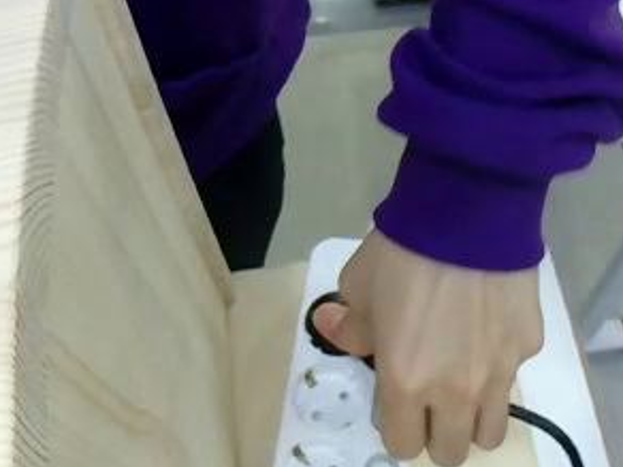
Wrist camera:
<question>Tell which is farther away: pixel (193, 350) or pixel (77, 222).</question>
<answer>pixel (193, 350)</answer>
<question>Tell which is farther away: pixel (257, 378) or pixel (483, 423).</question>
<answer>pixel (257, 378)</answer>
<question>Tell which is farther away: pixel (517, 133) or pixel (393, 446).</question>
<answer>pixel (393, 446)</answer>
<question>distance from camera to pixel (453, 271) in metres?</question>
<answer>0.336</answer>
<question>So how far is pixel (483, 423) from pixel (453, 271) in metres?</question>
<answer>0.080</answer>
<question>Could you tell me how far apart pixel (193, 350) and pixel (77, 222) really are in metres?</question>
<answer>0.152</answer>
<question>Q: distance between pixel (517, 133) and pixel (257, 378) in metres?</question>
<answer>0.225</answer>
